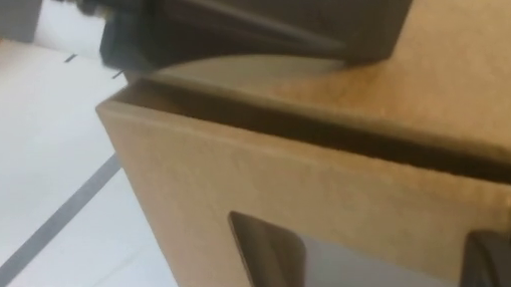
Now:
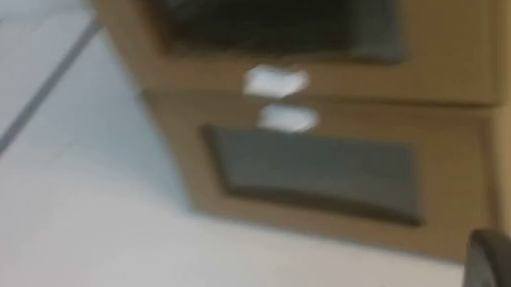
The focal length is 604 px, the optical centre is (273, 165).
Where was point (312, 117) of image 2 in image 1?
out of view
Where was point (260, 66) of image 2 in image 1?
out of view
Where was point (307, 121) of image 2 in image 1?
out of view
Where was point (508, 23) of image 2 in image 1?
out of view
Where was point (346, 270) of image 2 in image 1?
out of view
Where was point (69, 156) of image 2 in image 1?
[119, 282]
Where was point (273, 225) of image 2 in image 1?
out of view
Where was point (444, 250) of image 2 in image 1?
out of view
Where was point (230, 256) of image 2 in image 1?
out of view
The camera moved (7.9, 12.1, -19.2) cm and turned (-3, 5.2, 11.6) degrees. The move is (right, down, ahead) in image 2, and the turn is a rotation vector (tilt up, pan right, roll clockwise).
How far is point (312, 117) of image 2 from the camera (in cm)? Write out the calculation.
In image 1: out of view, so can't triangulate
Depth by eye ≈ 41.5 cm
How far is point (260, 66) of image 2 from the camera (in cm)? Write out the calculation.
In image 1: out of view, so can't triangulate
Depth by eye ≈ 40.4 cm
